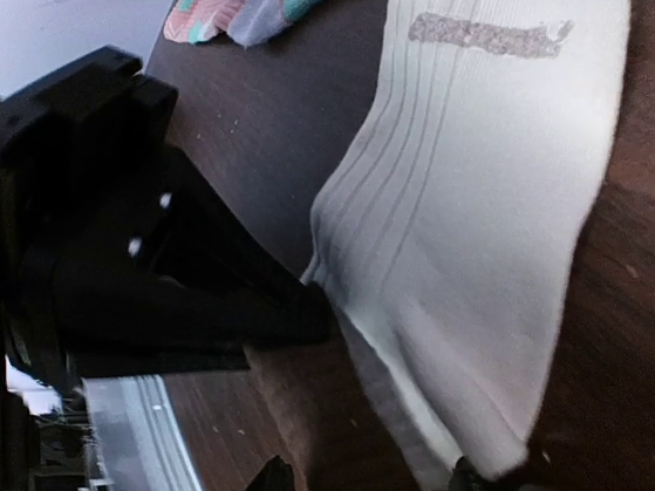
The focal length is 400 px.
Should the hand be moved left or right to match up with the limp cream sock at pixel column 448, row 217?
Right
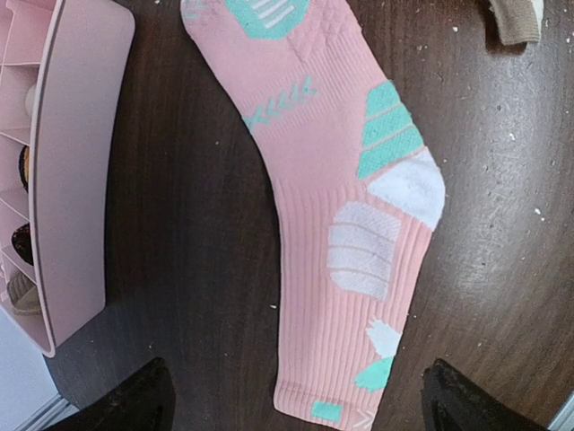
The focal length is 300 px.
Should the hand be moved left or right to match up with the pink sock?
Right
